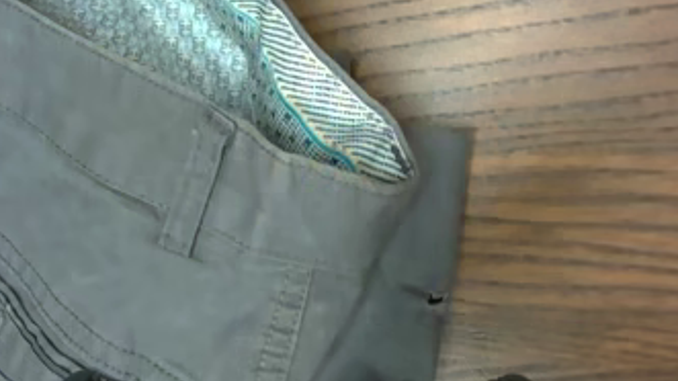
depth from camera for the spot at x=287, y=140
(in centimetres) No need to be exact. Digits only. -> 24
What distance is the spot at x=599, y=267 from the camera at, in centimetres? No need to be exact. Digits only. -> 23
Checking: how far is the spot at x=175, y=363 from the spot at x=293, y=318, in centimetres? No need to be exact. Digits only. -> 5
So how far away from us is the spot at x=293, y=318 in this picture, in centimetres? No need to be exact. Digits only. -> 24
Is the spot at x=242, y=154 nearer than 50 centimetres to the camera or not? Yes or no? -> yes
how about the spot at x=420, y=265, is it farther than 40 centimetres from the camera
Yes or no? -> no
